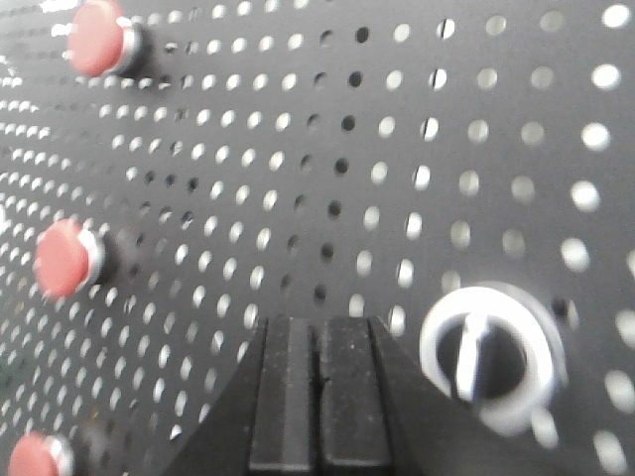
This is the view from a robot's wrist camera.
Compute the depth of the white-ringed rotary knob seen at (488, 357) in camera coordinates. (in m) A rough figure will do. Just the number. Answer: 0.14
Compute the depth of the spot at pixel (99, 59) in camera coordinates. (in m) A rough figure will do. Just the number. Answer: 0.25
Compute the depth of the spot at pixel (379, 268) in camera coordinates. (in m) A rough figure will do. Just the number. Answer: 0.18
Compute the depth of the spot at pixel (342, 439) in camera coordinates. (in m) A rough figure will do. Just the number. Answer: 0.07
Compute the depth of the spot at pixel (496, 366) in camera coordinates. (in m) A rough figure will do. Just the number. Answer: 0.14
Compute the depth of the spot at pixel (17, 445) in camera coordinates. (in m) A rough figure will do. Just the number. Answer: 0.29
